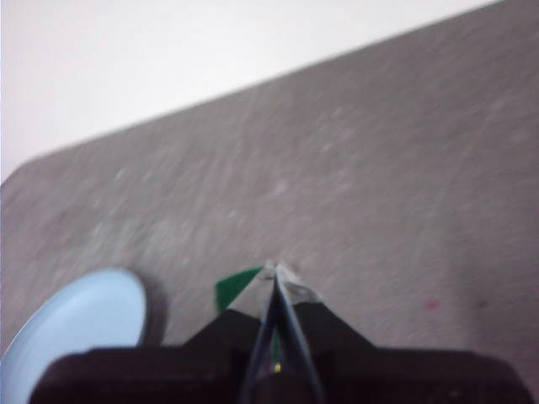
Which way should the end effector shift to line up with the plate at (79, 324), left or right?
left
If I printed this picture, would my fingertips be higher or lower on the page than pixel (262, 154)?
lower
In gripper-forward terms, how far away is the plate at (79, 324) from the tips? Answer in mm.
261
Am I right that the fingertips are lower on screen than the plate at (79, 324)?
no
